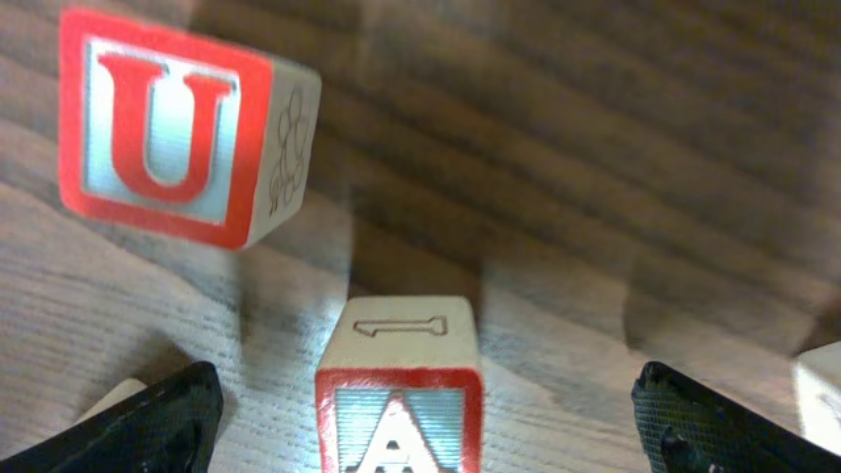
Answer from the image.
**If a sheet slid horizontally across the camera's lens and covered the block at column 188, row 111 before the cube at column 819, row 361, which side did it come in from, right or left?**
left

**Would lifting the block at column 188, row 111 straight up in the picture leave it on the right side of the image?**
no

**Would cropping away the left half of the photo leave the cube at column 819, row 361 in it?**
yes

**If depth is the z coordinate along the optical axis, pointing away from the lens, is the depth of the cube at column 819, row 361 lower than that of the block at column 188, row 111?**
no

